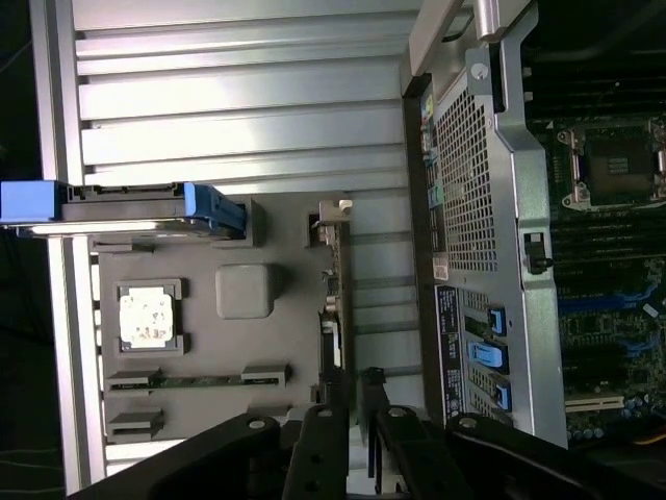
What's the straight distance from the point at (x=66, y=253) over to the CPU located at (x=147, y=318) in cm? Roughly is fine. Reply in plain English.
10 cm

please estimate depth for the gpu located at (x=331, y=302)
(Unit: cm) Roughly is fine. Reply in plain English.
29 cm or so.

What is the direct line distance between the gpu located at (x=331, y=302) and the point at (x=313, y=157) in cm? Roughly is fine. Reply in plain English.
About 14 cm, straight-line.

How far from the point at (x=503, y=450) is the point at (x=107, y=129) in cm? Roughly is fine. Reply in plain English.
It's about 39 cm.

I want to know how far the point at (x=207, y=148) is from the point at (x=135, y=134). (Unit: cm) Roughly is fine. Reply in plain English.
Roughly 7 cm.

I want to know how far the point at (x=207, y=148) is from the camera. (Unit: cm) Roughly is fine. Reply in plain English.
Maybe 36 cm.

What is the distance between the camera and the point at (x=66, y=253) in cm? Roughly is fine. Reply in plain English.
36 cm.

